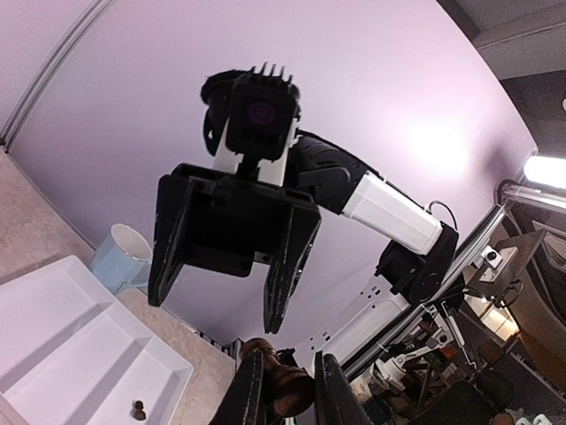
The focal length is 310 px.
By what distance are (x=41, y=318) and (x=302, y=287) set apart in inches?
20.09

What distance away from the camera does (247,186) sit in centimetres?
20.0

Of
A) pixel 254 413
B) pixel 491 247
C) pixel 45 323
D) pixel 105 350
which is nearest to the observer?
pixel 254 413

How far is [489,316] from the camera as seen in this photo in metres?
3.653

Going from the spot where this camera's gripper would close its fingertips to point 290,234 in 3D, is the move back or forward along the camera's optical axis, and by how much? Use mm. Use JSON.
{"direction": "forward", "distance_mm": 90}

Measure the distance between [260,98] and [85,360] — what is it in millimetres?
390

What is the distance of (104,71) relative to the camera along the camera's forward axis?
53.3 centimetres

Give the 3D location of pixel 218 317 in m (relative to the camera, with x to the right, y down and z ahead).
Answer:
(-0.148, 0.237, 0.675)

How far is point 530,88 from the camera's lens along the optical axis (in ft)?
6.615

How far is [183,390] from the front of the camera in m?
0.381

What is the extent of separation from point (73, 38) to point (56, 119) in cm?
18.3

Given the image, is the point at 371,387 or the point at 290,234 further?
the point at 371,387

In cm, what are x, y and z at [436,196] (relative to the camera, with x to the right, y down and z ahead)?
(35.3, -3.9, 66.6)

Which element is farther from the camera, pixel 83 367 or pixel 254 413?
pixel 83 367

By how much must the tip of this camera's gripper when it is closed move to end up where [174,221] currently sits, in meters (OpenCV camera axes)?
(-0.060, -0.046, 0.068)

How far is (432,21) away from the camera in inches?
22.68

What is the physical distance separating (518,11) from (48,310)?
3239 mm

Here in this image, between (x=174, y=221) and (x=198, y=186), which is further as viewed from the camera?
(x=198, y=186)

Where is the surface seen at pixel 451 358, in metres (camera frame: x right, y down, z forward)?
(1.981, 1.714, 3.059)

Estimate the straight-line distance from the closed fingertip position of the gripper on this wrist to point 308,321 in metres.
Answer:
0.633

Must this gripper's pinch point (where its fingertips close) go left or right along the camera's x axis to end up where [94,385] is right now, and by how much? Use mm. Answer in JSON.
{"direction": "left", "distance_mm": 239}

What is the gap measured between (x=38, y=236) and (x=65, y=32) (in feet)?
1.405

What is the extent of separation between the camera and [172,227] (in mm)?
160

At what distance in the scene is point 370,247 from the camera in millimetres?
669

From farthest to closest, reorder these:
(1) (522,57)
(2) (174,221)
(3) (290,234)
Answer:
(1) (522,57) → (3) (290,234) → (2) (174,221)

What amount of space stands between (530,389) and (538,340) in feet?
6.128

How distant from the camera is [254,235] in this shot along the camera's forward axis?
0.658ft
